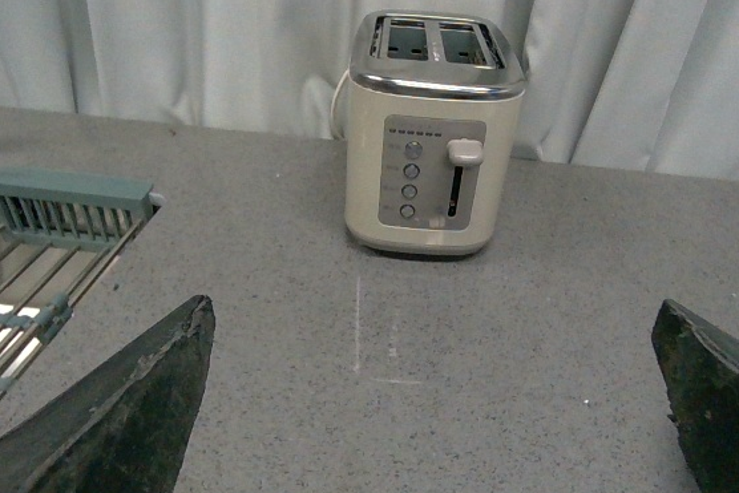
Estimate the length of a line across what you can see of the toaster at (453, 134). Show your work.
True size: about 14.2 cm
Edge pixels: (346, 127), (512, 139)
Size in the image = sqrt((512 - 346)^2 + (139 - 127)^2) = 166 px
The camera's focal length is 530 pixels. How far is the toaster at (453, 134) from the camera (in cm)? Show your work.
Distance = focal length * true size / size in the image = 530 * 14.2 / 166 = 45.3 cm
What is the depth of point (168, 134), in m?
0.739
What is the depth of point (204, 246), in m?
0.526
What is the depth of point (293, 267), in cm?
50.4
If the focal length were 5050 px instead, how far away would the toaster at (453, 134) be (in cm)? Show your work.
Distance = focal length * true size / size in the image = 5050 * 14.2 / 166 = 432.0 cm
